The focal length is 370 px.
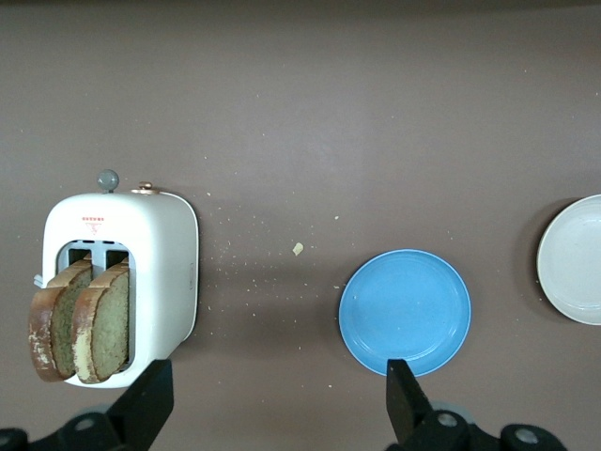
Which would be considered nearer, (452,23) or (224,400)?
(452,23)

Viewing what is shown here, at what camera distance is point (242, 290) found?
0.56m

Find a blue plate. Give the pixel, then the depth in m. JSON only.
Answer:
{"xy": [404, 311], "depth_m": 0.557}

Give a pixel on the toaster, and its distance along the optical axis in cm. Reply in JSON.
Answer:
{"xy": [164, 255], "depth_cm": 41.8}

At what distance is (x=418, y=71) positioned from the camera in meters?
0.53

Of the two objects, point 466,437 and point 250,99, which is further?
point 250,99

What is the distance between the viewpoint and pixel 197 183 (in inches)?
21.48

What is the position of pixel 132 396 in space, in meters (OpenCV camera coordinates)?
(-0.056, 0.055, 0.119)

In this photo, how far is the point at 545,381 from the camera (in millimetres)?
573

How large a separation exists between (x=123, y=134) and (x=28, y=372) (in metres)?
0.40

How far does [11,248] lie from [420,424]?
0.66 meters

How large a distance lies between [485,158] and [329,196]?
0.796 ft

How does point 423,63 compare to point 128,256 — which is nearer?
point 128,256

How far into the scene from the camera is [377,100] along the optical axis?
53.6 cm

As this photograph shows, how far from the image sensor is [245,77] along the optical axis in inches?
20.94

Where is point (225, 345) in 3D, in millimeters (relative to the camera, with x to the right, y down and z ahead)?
(-121, 181, 568)

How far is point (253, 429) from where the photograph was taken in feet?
1.90

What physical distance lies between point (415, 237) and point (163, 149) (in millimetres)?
401

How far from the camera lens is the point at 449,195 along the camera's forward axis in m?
0.55
